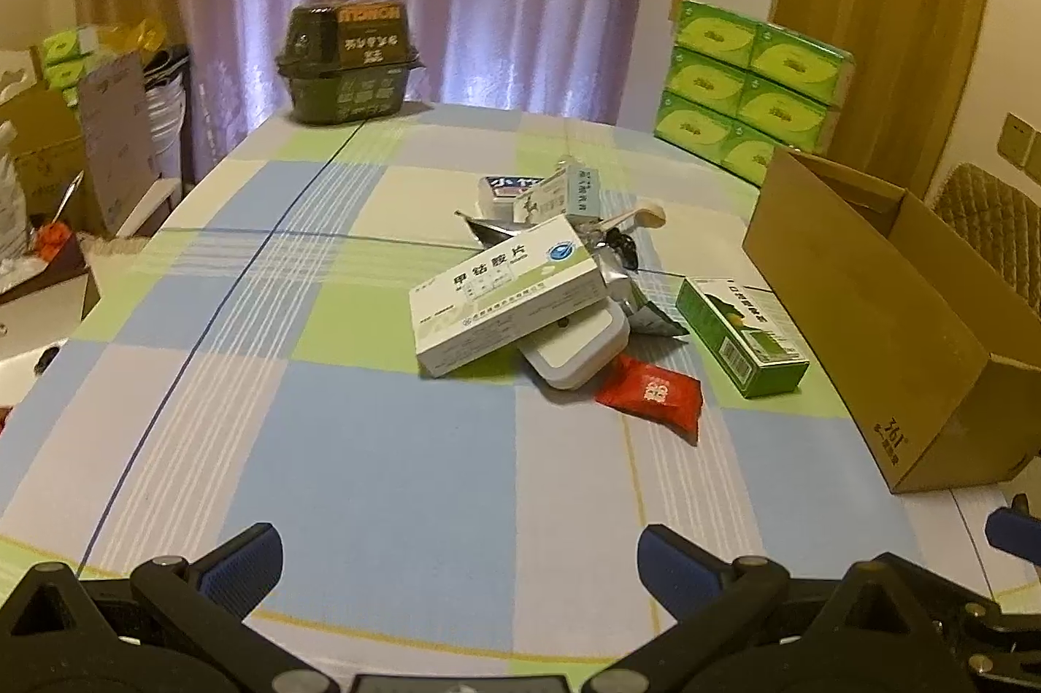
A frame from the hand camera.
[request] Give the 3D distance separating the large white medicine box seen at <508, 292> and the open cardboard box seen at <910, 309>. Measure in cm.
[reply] Approximately 29.1cm.
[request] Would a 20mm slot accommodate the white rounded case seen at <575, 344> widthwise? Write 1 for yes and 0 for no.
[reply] 0
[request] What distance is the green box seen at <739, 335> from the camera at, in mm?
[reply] Approximately 365mm.
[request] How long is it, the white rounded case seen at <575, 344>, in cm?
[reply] Approximately 6.4cm.
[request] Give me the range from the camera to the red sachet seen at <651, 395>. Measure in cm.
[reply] Approximately 33.0cm.
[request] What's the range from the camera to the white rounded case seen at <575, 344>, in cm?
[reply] Approximately 32.9cm.
